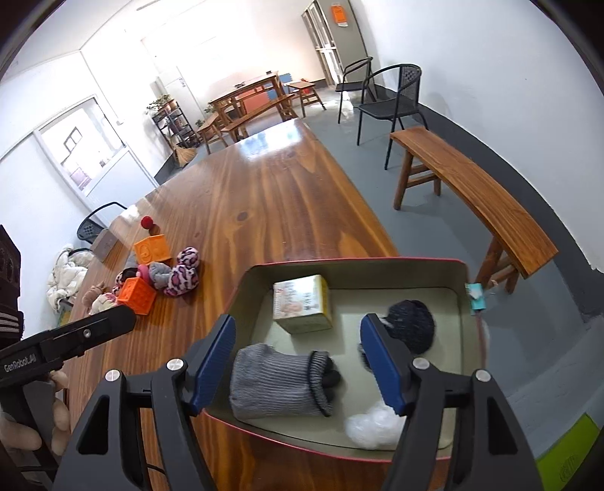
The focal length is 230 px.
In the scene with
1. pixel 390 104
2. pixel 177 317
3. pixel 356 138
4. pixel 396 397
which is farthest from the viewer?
pixel 356 138

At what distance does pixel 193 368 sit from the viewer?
74 millimetres

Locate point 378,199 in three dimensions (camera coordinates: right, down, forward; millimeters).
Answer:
(524, -380, 1410)

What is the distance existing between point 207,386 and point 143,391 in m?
0.026

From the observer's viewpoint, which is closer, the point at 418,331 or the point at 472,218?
the point at 418,331

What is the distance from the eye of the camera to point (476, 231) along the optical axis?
1023 mm

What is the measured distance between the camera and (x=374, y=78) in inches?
91.97

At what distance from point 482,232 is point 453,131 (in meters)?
0.980

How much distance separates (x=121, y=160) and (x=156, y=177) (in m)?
0.724

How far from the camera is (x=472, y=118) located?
3.478 feet

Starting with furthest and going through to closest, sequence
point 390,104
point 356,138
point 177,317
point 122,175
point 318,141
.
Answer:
1. point 122,175
2. point 356,138
3. point 390,104
4. point 318,141
5. point 177,317

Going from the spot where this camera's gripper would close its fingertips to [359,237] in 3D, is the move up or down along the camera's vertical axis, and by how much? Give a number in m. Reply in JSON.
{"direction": "up", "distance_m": 0.065}

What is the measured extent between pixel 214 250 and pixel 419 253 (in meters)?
1.043

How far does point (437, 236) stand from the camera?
1.106m

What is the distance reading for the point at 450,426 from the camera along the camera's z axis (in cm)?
13.6

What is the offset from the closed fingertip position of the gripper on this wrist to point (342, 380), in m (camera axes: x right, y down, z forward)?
(0.044, 0.086, 0.078)

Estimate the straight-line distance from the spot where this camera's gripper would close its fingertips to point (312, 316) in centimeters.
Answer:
9.2

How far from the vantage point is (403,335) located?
173mm

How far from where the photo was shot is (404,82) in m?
1.306

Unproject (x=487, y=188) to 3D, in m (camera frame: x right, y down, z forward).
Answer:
(0.725, -0.267, 0.634)

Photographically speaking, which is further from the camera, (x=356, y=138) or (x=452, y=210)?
(x=356, y=138)

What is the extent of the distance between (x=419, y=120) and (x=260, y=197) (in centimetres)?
229.3

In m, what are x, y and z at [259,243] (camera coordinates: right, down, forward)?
(-0.061, -0.025, 0.376)

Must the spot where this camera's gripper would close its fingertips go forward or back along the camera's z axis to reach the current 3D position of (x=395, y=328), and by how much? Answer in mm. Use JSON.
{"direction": "forward", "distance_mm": 51}

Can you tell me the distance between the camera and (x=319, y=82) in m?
3.475

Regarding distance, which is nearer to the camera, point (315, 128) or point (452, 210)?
point (452, 210)

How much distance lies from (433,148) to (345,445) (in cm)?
115.3
